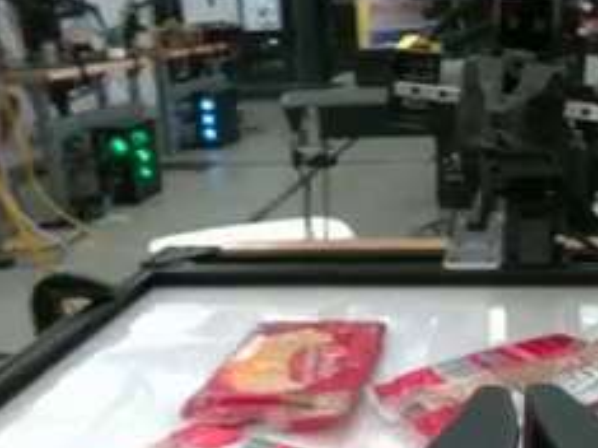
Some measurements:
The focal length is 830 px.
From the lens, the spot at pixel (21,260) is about 385 cm away.
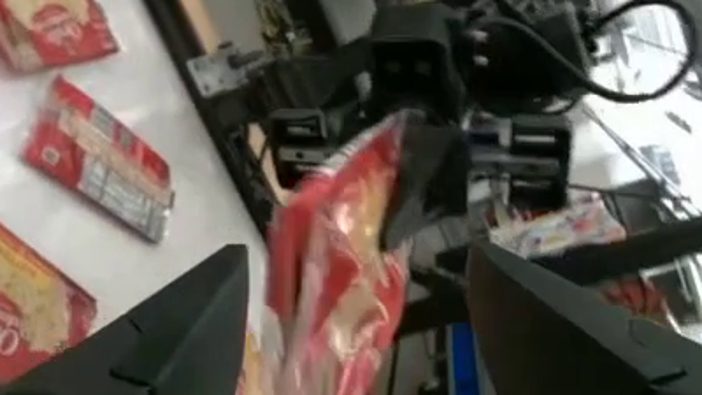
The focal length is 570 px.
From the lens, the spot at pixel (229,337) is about 9 cm away.
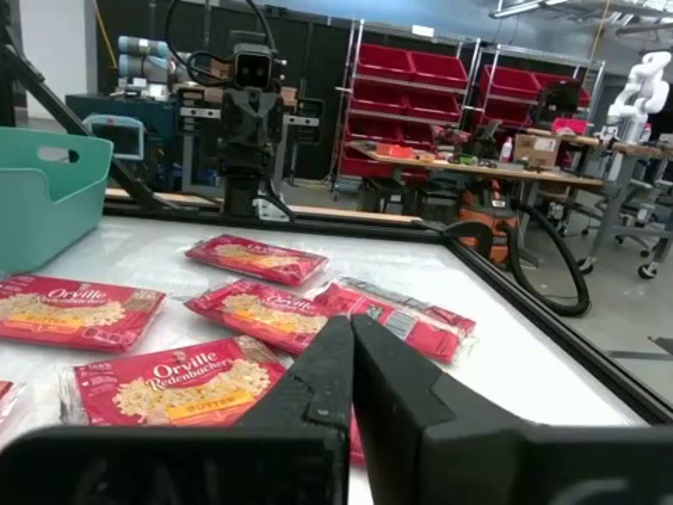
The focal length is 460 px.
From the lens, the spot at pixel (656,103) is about 308 cm away.
